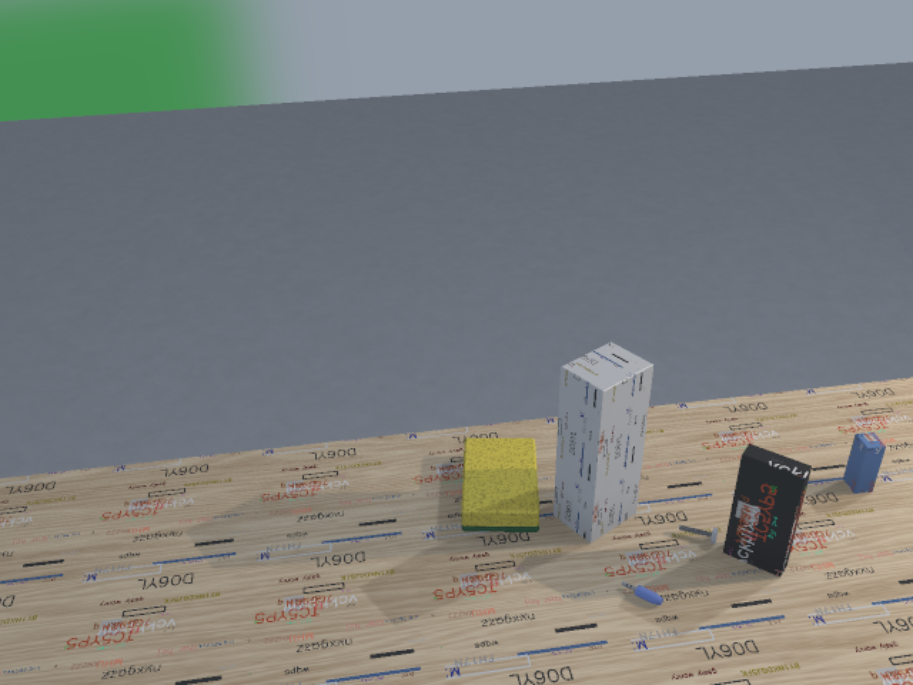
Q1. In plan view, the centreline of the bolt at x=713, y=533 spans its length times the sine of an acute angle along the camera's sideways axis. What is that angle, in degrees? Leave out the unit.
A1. 68

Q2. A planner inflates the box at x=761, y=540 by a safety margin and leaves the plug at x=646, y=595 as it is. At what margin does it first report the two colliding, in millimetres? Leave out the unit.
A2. 87

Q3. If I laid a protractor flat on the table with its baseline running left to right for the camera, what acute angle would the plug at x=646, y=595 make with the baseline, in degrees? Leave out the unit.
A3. 36

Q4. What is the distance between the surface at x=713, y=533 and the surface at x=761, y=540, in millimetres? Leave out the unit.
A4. 47

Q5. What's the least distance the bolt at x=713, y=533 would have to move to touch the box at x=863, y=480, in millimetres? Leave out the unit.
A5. 157

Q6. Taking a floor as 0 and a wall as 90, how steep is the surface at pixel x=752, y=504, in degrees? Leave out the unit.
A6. 90

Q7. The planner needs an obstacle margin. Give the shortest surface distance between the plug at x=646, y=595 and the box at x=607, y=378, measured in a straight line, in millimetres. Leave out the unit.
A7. 55

